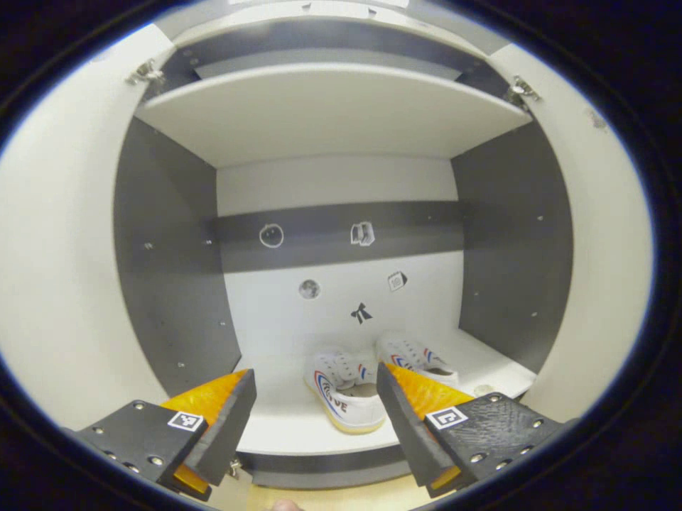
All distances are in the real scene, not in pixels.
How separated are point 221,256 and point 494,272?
54.3 cm

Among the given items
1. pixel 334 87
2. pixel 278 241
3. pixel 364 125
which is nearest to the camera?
pixel 334 87

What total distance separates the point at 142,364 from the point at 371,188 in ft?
1.54

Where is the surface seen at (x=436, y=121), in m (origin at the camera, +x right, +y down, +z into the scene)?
(0.155, -0.232, 0.268)

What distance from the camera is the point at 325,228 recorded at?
423 millimetres

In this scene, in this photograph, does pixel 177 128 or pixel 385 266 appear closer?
pixel 177 128

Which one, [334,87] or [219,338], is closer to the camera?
[334,87]

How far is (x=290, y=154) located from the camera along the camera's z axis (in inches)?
15.12

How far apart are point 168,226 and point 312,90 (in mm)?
253

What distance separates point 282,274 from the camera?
1.384ft

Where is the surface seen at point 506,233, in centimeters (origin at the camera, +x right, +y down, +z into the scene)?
(30.7, -4.5, 33.5)

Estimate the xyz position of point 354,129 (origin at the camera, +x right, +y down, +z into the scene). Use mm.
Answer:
(28, -224, 306)

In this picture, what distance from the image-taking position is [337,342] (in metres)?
0.46

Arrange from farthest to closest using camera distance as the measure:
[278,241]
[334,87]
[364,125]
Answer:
1. [278,241]
2. [364,125]
3. [334,87]

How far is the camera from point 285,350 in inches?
17.40

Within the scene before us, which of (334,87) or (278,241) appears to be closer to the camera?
(334,87)

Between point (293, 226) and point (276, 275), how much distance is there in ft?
0.36

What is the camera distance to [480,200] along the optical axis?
1.270ft

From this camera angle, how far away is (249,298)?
0.42 m

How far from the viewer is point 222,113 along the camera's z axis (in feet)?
0.66

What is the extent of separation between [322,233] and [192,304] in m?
0.27

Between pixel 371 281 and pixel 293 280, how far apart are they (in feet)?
0.51

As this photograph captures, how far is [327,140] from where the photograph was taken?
34.3 centimetres
